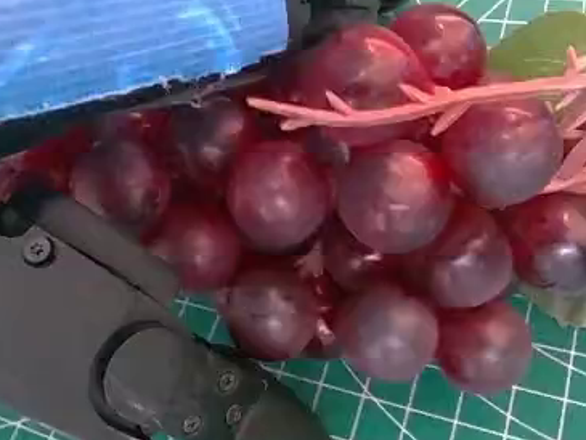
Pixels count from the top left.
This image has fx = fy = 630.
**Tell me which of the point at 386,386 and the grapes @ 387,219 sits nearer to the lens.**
The grapes @ 387,219

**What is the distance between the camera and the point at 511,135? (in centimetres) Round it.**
About 9 centimetres

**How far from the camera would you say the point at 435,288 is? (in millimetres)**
About 104 millimetres

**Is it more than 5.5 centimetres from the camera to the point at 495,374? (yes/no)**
Yes

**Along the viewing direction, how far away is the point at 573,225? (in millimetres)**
About 101 millimetres

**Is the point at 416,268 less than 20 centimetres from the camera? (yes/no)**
Yes

